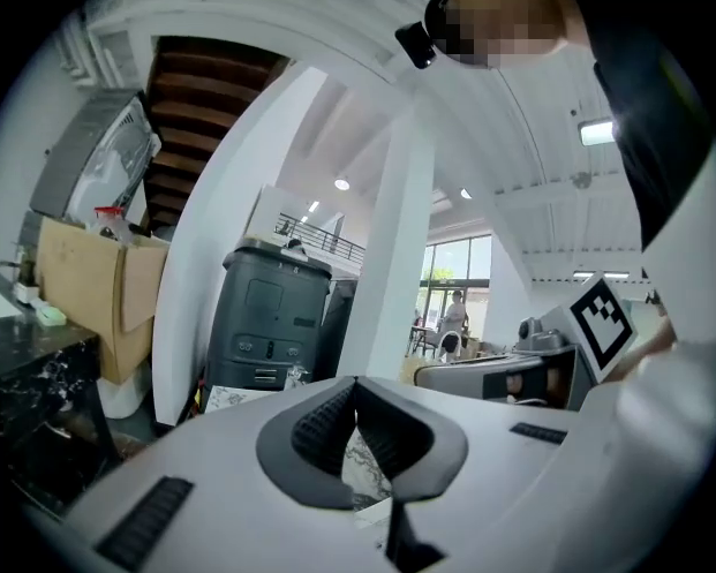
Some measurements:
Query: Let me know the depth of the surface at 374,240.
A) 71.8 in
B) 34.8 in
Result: B
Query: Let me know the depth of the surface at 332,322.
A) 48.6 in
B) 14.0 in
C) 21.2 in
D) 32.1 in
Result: A
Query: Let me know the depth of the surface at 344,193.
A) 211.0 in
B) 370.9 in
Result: A
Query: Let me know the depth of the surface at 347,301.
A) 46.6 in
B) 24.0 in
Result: A
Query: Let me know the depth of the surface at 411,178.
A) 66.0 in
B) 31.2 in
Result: B
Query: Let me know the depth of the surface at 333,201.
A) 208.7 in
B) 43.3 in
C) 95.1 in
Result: A
